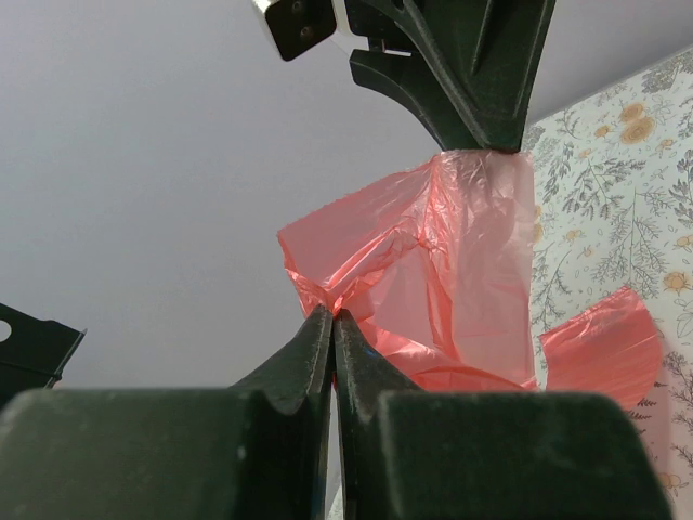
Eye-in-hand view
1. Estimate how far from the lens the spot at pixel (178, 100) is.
Roughly 65.6 centimetres from the viewpoint.
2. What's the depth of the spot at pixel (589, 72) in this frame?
The depth is 65.7 centimetres.
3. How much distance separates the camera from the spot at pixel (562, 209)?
I'd estimate 57.3 centimetres.
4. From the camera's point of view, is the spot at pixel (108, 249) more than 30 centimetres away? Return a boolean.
True
